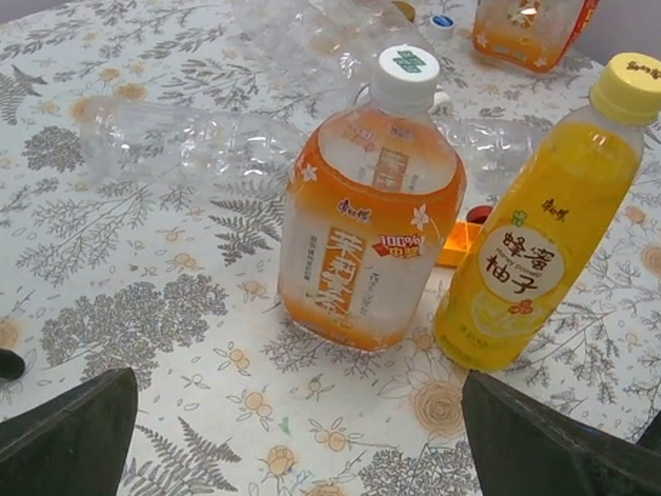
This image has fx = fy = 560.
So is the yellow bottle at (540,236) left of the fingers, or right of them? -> Looks like right.
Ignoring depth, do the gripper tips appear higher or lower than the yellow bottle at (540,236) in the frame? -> The gripper tips are lower in the frame.
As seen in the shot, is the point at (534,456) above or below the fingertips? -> The point at (534,456) appears below the fingertips in the shot.
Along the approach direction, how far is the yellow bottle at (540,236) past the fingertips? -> Around 0.140 m to go.
